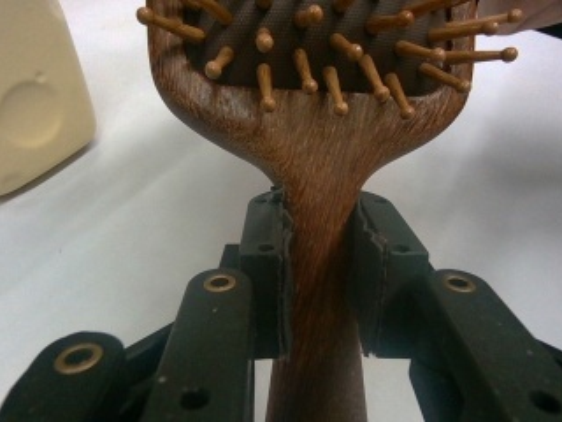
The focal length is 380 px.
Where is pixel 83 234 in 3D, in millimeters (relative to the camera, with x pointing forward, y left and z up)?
(191, 100, -12)

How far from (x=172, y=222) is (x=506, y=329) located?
17.1 cm

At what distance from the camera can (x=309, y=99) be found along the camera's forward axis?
0.092 metres

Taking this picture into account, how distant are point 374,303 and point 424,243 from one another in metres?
0.148

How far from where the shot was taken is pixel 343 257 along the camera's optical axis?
0.094 meters

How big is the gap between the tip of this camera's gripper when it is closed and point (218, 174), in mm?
128

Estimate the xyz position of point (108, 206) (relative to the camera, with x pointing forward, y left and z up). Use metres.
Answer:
(0.204, 0.093, 0.002)

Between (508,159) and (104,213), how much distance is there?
0.873 ft

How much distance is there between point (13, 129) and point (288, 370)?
17.3 cm

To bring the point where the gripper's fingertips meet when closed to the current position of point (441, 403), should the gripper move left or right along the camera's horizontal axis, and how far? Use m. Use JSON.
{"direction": "right", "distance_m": 0.017}

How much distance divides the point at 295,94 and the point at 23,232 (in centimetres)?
16.8

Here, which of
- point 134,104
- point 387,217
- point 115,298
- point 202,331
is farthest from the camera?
point 134,104

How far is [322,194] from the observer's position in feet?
0.306

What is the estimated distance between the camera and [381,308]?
0.076 meters

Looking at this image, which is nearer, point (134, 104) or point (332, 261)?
point (332, 261)

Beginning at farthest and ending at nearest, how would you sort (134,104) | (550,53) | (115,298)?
(550,53) → (134,104) → (115,298)

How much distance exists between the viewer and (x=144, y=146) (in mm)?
236

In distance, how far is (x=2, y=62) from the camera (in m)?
0.160

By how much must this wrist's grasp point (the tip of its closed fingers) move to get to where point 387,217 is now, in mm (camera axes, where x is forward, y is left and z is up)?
(-22, -15, 5)

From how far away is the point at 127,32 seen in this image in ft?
1.064

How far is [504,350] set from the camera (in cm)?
5.4

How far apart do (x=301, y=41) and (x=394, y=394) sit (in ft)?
0.464

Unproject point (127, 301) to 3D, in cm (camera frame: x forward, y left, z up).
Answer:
(17.1, 6.9, -4.1)

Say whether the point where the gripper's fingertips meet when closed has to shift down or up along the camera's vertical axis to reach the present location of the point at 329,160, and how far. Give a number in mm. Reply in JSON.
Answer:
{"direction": "up", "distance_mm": 19}

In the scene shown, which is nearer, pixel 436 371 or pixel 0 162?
pixel 436 371

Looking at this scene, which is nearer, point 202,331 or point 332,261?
point 202,331

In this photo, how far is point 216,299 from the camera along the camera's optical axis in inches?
2.61
